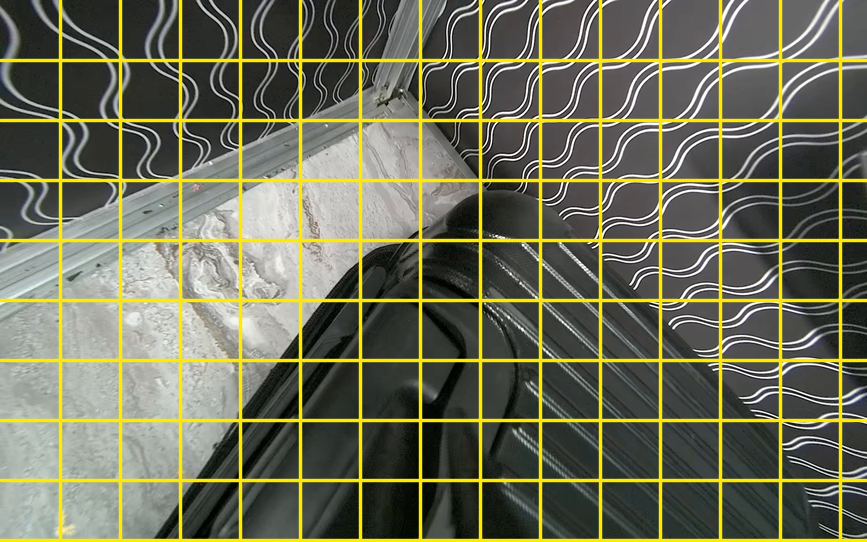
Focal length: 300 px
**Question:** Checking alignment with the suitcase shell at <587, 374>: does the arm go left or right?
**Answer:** right

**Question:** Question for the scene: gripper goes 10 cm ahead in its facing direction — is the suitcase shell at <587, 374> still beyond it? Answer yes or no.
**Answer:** No

